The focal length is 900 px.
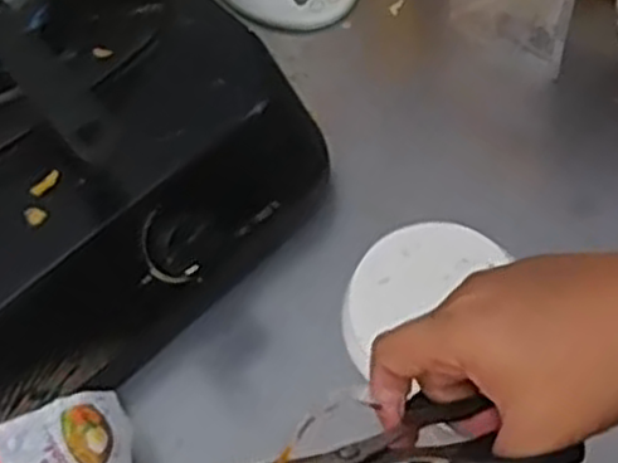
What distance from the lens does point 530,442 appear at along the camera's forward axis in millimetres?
322

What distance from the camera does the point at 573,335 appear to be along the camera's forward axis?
12.39 inches

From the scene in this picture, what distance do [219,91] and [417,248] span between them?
0.527 ft

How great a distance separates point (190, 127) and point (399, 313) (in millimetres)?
171

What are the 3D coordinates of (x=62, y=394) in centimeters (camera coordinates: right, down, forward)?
(-14.1, 9.2, 54.8)

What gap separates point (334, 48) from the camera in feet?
2.25

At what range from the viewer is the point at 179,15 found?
1.933 ft

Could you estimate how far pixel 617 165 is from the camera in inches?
25.55

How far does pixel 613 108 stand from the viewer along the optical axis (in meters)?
0.65

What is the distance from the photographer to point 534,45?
65.3 cm

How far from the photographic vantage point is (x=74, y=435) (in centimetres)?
51.9

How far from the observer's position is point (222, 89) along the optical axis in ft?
1.87

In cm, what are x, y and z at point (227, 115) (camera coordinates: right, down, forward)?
(-5.1, -7.5, 57.1)

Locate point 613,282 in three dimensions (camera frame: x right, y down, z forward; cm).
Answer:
(11.0, 1.8, 31.9)

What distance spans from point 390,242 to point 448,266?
46mm
